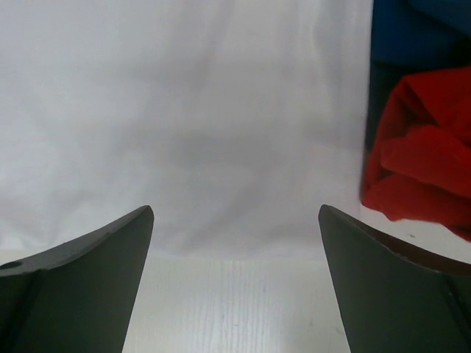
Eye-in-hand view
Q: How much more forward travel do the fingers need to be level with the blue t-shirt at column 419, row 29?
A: 10.2cm
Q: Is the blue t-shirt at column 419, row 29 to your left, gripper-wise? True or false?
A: false
